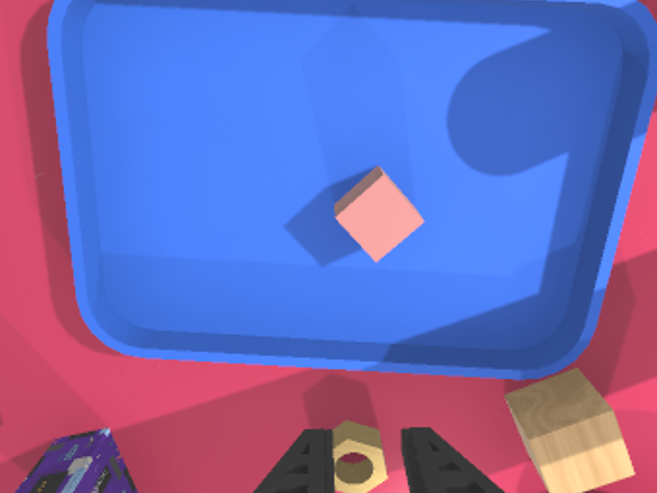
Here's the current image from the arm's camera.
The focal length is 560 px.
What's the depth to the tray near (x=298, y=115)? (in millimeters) 292 mm or so.
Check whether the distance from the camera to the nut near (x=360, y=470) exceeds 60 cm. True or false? false
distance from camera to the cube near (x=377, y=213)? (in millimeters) Somewhere near 275 mm.
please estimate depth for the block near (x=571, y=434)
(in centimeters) It's 29.6 cm away.
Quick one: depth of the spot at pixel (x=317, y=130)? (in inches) It's roughly 11.6 in from the lens.
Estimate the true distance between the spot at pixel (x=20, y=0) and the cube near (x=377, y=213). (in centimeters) About 20.3 cm, straight-line.
